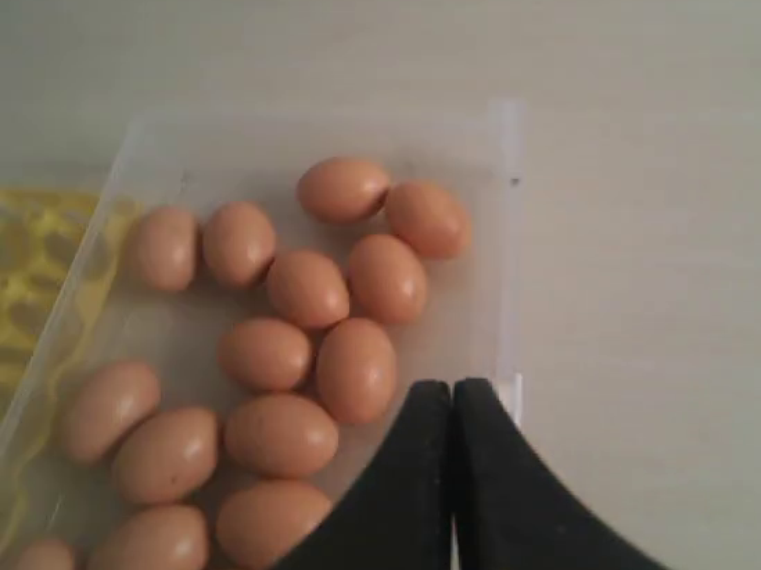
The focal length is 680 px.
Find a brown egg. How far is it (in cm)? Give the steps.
Position in the image: (355, 358)
Opposite edges: (356, 319), (356, 423)
Size in pixels = 423 - 319 = 104 px
True size ~ 5.3 cm
Distance from the camera = focal length * true size / size in pixels = 680 * 5.3 / 104 = 34.7 cm
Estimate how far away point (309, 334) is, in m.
0.375
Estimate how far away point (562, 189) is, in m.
0.462
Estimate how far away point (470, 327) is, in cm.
40.7
